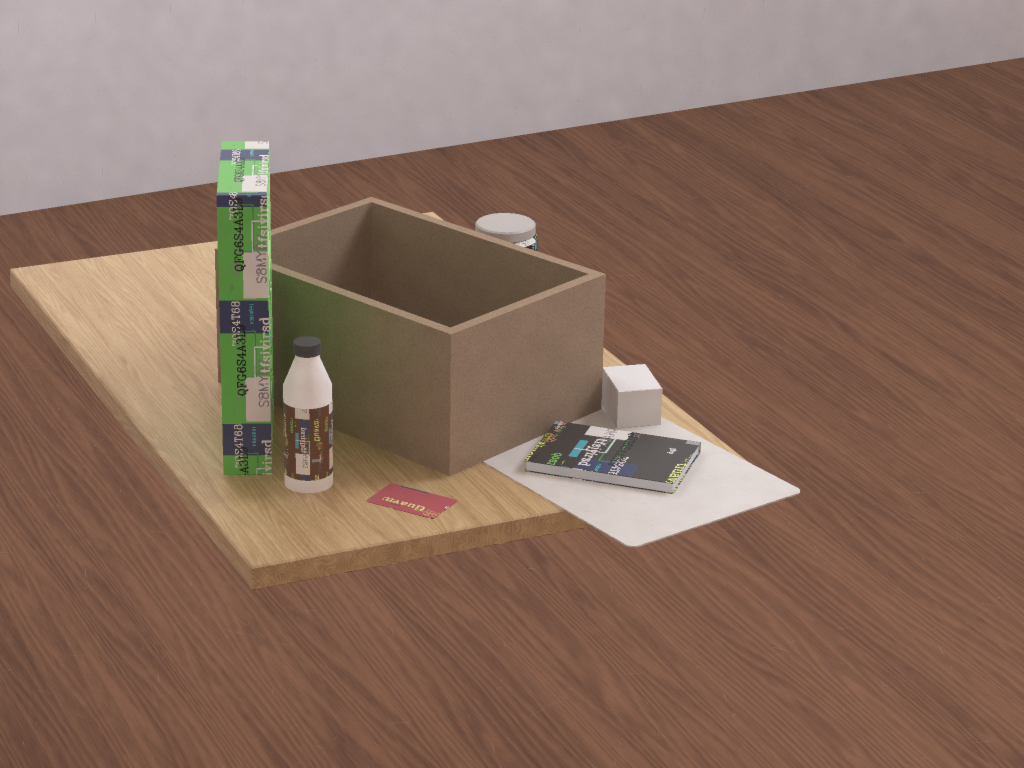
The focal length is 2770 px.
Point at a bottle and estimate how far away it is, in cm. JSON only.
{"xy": [307, 420], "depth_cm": 300.6}
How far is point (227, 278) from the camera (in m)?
2.987
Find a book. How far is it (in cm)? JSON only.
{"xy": [613, 457], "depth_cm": 310.5}
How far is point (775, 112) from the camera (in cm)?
678.9
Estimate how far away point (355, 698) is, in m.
4.099
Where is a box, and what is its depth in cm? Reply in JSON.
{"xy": [631, 396], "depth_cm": 319.9}
